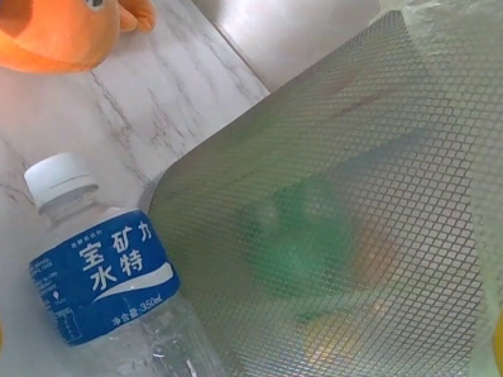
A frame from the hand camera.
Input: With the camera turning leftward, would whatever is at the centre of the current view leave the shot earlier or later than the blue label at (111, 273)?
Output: earlier
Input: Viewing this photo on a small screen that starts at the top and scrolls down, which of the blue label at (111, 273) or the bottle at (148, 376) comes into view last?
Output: the bottle
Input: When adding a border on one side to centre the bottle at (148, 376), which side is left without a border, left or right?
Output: right
